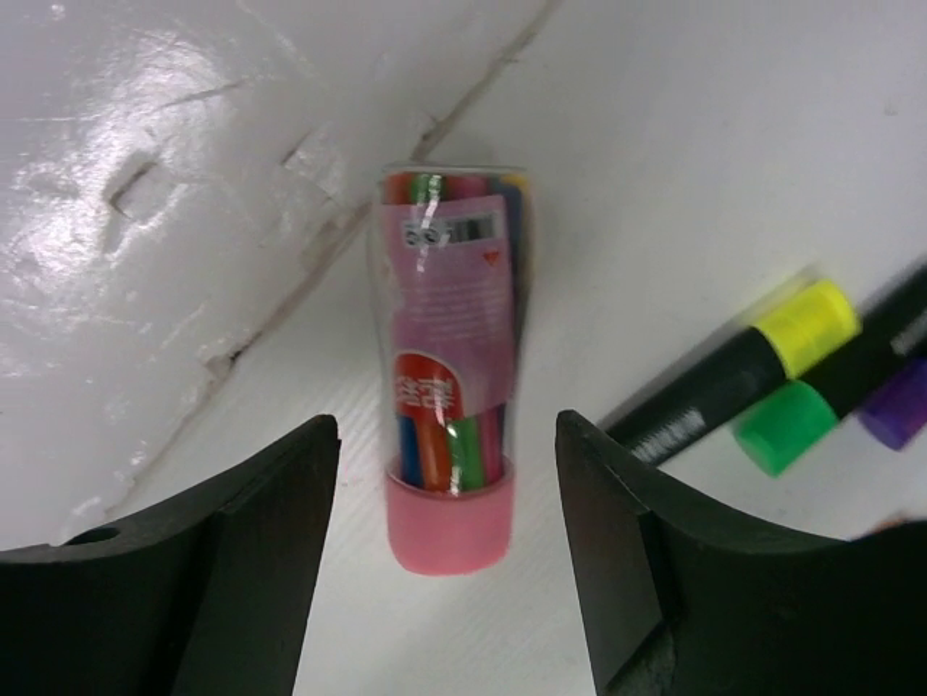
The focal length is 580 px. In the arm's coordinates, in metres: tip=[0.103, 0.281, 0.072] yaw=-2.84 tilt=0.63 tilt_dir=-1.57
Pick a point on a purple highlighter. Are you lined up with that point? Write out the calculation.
Purple highlighter: at (892, 413)
Spot straight below the gripper: (440, 413)
Error right in the picture ≈ 0.187 m
Error up in the picture ≈ -0.030 m
Picture right, in the arm's axes = (cos(yaw), sin(yaw)) = (cos(-2.84), sin(-2.84)) = (-0.955, -0.297)
Picture up, in the arm's axes = (-sin(yaw), cos(yaw)) = (0.297, -0.955)
Move = error right × picture right + error up × picture up = 0.187 × (-0.955, -0.297) + (-0.030) × (0.297, -0.955) = (-0.187, -0.027) m
Goal = tip + move = (0.103, 0.281) + (-0.187, -0.027) = (-0.084, 0.254) m
Length of the move = √((-0.187)² + (-0.027)²) = 0.189 m
Lined up (within 0.02 m)? 0.189 ≥ 0.02, so no
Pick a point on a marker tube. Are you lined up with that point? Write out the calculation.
Marker tube: at (816, 319)
Spot straight below the gripper: (440, 413)
Error right in the picture ≈ 0.143 m
Error up in the picture ≈ 0.011 m
Picture right, in the arm's axes = (cos(yaw), sin(yaw)) = (cos(-2.84), sin(-2.84)) = (-0.955, -0.297)
Picture up, in the arm's axes = (-sin(yaw), cos(yaw)) = (0.297, -0.955)
Move = error right × picture right + error up × picture up = 0.143 × (-0.955, -0.297) + 0.011 × (0.297, -0.955) = (-0.133, -0.053) m
Goal = tip + move = (0.103, 0.281) + (-0.133, -0.053) = (-0.030, 0.228) m
Length of the move = √((-0.133)² + (-0.053)²) = 0.143 m
Lined up (within 0.02 m)? 0.143 ≥ 0.02, so no
